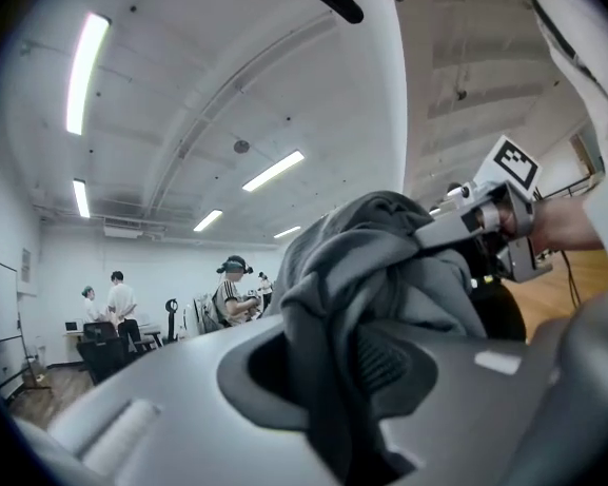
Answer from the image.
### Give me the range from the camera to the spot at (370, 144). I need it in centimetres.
317 cm.

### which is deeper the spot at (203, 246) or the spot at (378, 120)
The spot at (203, 246).

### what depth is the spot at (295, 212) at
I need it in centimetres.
627 cm.

